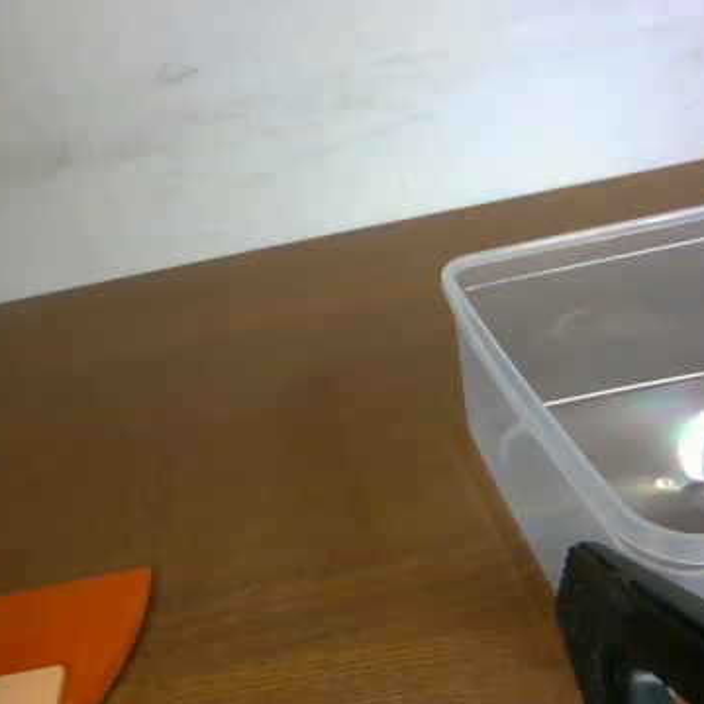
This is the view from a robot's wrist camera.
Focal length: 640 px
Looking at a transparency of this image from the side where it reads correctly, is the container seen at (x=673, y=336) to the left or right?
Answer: right
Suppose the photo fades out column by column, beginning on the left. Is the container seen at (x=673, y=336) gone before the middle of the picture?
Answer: no
